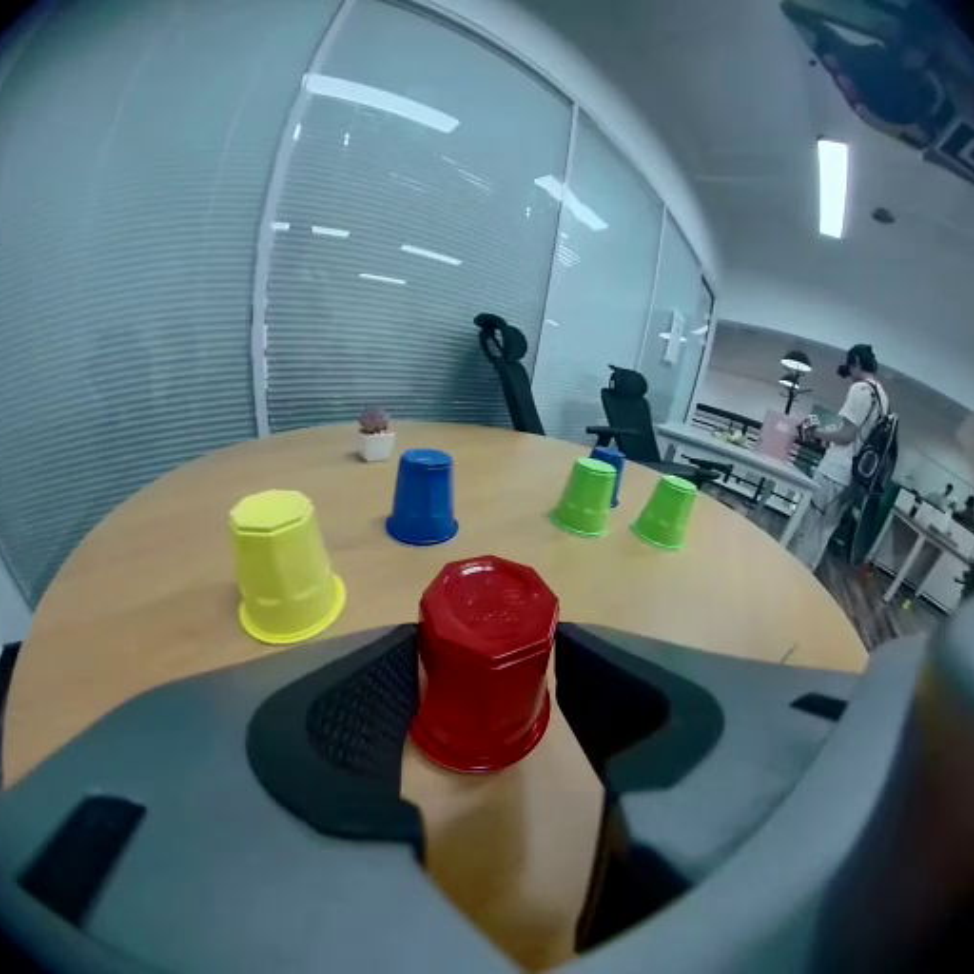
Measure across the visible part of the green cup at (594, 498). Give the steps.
Real size ~ 6.0 cm
Edge pixels: (564, 490), (613, 504)
Size in pixels = sqrt((613 - 564)**2 + (504 - 490)**2) = 51 px
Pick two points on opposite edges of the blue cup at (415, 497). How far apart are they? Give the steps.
Real size ~ 5.5 cm
Edge pixels: (394, 497), (453, 497)
Size in pixels = 453 - 394 = 59 px
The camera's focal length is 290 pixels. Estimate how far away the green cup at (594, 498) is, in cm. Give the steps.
Depth = focal length * real size / size in pixels = 290 * 6.0 / 51 = 34.1 cm
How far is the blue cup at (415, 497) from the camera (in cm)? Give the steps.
Depth = focal length * real size / size in pixels = 290 * 5.5 / 59 = 27.0 cm
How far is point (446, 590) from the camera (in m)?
0.097
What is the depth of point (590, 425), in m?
1.775
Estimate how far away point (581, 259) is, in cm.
115.4
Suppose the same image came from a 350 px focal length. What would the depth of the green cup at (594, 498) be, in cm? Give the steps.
Depth = focal length * real size / size in pixels = 350 * 6.0 / 51 = 41.2 cm
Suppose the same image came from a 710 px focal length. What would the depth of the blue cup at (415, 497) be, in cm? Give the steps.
Depth = focal length * real size / size in pixels = 710 * 5.5 / 59 = 66.2 cm
